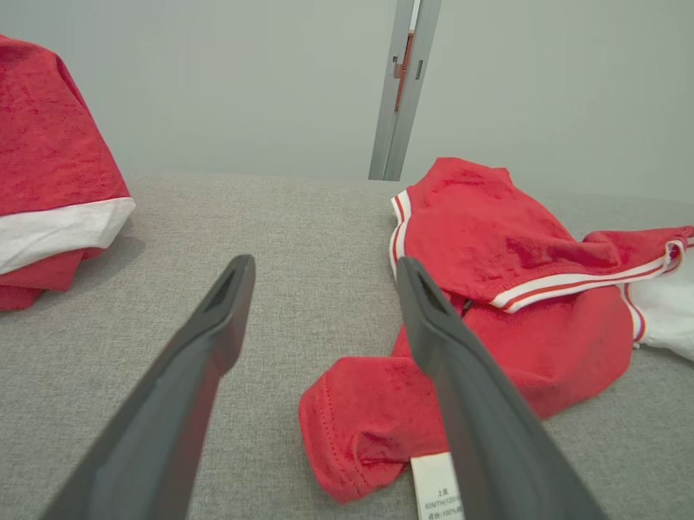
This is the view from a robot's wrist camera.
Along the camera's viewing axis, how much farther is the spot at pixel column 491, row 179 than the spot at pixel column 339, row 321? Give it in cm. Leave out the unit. 7
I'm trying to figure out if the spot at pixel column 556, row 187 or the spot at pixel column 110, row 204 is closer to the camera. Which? spot at pixel column 110, row 204
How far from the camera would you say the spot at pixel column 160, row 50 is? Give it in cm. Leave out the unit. 61
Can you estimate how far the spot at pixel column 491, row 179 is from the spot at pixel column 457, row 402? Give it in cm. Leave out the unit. 29
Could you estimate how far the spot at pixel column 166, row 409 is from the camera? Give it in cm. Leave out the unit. 6
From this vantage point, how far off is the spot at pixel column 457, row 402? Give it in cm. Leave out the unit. 7
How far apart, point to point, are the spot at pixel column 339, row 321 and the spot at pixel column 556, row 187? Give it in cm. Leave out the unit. 86
